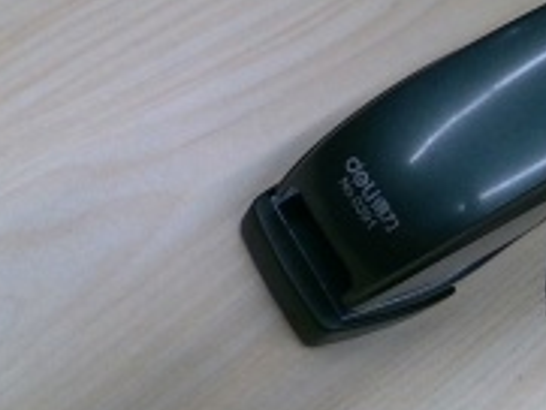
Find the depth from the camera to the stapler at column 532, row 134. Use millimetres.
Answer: Roughly 163 mm
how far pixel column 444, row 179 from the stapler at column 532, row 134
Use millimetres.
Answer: Roughly 24 mm
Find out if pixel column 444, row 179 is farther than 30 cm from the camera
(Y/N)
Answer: N
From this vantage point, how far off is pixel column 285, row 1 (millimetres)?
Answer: Roughly 248 mm
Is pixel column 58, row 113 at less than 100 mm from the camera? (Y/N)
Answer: N
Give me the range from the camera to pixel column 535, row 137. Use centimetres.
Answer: Roughly 16.3 cm
